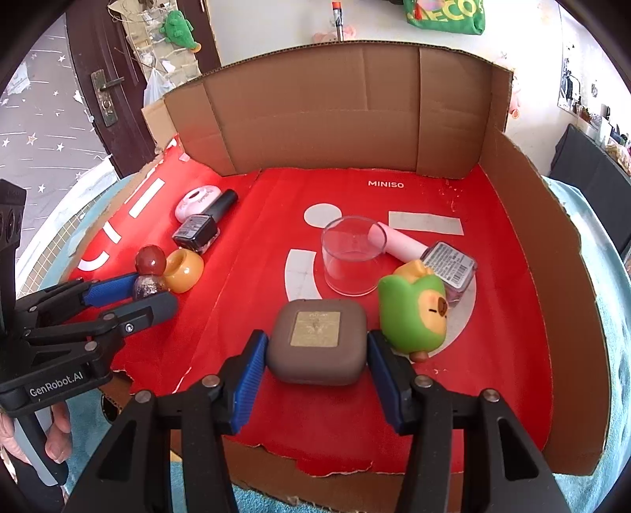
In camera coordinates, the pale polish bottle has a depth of 0.131 m.
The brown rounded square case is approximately 0.046 m in width.
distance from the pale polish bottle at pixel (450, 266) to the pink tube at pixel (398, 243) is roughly 0.039 m
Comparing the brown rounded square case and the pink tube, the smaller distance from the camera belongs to the brown rounded square case.
